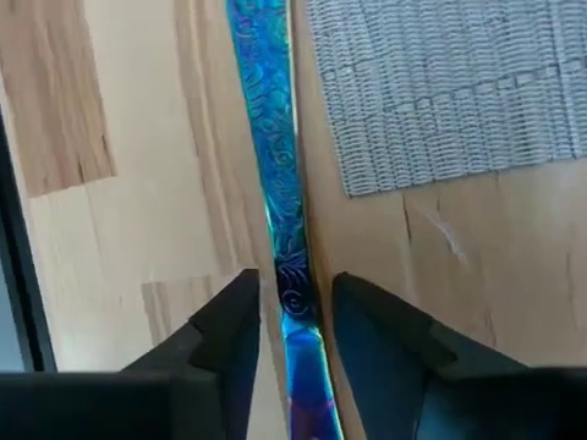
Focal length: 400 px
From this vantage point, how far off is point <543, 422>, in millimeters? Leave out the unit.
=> 40
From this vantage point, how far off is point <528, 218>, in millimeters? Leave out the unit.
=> 91
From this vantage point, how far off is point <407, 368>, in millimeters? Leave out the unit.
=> 66
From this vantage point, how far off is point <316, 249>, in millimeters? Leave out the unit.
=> 105
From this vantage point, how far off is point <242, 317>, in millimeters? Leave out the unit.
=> 76
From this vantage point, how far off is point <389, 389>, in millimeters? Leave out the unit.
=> 73
